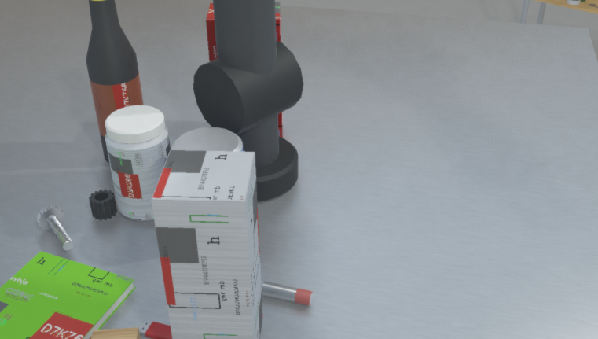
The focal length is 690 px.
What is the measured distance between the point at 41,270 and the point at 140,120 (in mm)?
185

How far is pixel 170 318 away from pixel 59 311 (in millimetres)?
148

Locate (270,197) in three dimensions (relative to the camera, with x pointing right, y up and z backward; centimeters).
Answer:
(-3.3, -3.3, -81.3)

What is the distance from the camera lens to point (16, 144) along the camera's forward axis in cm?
92.9

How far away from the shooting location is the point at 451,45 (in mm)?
1198

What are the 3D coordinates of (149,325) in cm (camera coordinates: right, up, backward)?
(-14.0, -14.6, -64.4)

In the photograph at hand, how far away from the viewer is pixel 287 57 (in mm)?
778

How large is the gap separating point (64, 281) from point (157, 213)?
23.3cm

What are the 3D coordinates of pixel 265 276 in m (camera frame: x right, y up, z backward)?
(-0.034, -0.110, -0.708)

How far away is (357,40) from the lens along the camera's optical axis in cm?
121.9

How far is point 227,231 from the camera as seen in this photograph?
516mm

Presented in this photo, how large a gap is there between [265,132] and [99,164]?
24.1 centimetres

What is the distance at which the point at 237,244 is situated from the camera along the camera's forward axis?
522 millimetres

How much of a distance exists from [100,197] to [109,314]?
0.585 feet

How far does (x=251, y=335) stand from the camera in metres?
0.576

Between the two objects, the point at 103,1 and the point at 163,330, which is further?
the point at 103,1

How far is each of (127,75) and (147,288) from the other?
0.272 metres

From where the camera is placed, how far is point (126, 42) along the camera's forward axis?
0.818 m

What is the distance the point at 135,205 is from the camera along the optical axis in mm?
767
